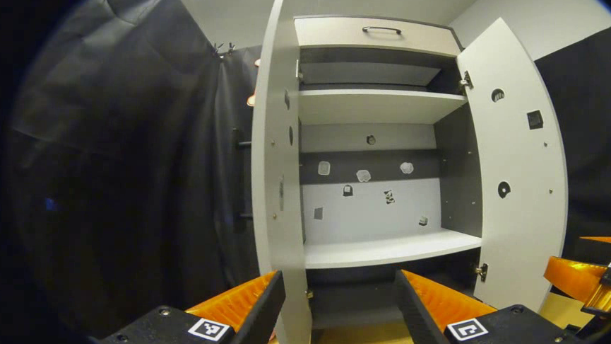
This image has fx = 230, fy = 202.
The camera sees the spot at [386, 14] at a depth of 1636 mm.
The camera sees the spot at [477, 224] at a depth of 473 mm.
In terms of distance to the camera, between the spot at [366, 108] and the spot at [495, 302] the larger belongs to the spot at [366, 108].
